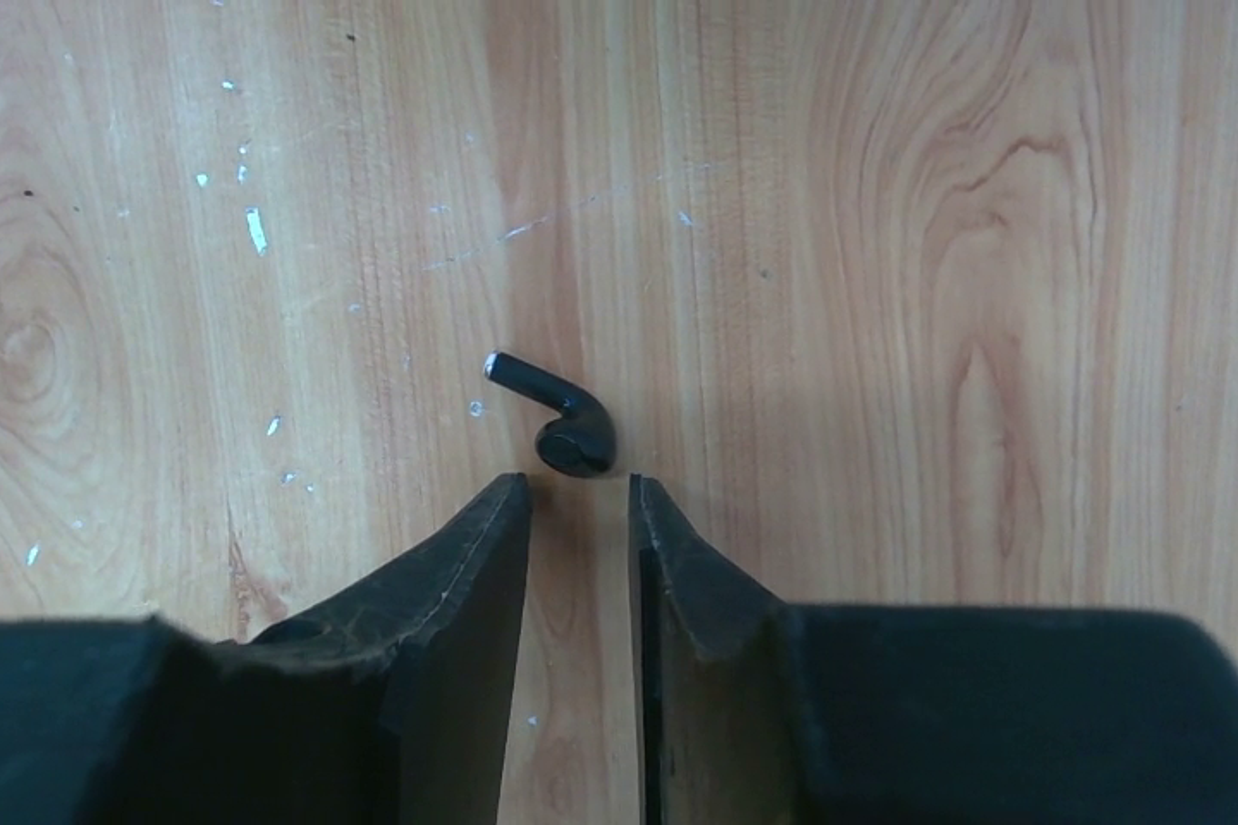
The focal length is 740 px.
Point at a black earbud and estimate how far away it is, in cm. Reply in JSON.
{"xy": [575, 442], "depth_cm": 14.8}
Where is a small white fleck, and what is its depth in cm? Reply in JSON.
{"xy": [251, 213], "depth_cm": 14.1}
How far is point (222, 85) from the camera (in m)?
0.14
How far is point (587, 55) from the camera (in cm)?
14.2
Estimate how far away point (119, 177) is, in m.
0.14
